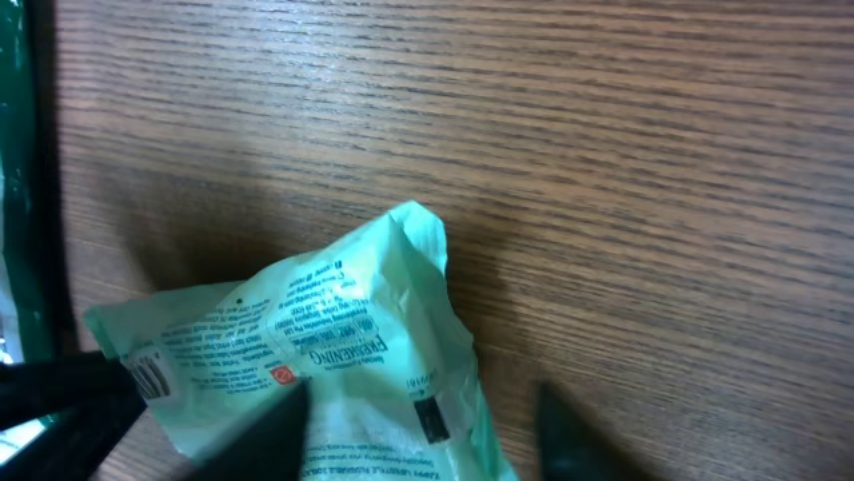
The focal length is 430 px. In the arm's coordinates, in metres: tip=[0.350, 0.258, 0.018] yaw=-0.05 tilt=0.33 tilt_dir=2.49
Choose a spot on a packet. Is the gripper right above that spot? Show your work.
Packet: at (339, 319)
Spot straight below the gripper: (421, 398)
Offset right in the picture ≈ -0.013 m
Offset up in the picture ≈ 0.021 m
Picture right, in the arm's axes = (cos(yaw), sin(yaw)) = (cos(-0.05), sin(-0.05)) = (0.999, -0.050)
Picture up, in the arm's axes = (-sin(yaw), cos(yaw)) = (0.050, 0.999)
Move = offset right × picture right + offset up × picture up = -0.013 × (0.999, -0.050) + 0.021 × (0.050, 0.999) = (-0.012, 0.022) m
Goal = tip + move = (0.350, 0.258) + (-0.012, 0.022) = (0.338, 0.280) m
Length of the move = √((-0.012)² + 0.022²) = 0.025 m
Lined up (within 0.02 m)? 0.025 ≥ 0.02, so no
